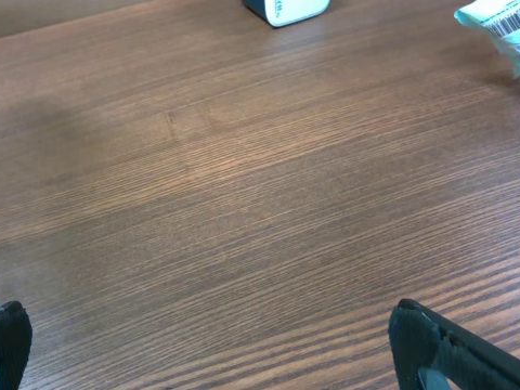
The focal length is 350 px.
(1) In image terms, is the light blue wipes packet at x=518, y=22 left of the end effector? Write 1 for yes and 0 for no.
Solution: 0
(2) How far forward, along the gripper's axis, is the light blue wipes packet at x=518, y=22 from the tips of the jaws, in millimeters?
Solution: 222
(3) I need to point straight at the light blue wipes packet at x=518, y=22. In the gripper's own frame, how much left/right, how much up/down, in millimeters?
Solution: 229 right and 74 up
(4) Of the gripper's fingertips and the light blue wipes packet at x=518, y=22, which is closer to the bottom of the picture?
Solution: the gripper's fingertips
